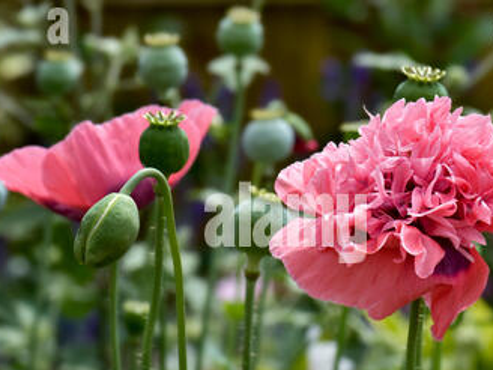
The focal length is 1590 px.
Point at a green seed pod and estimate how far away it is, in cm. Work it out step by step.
Position in the image: (107, 230)
Opposite edges: (83, 263), (130, 196)
Size in the image = √((130 − 83)² + (263 − 196)²) = 82 px
Real size ≈ 3.0 cm
Distance from the camera = focal length × real size / size in the image = 1590 × 3.0 / 82 = 58.2 cm
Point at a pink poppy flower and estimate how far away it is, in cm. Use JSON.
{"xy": [408, 212], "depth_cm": 57.3}
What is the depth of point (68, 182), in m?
0.658
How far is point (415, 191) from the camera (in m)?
0.577
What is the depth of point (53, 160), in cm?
65.3
